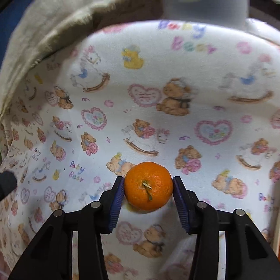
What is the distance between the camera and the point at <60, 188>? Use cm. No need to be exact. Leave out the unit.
16

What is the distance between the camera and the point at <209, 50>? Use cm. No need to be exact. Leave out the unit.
6

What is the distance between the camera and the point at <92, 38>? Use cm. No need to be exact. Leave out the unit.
8

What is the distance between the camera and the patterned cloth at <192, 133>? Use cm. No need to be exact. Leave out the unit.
12

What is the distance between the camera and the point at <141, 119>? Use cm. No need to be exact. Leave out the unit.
13

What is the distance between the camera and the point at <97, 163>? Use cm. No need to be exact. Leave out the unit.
17

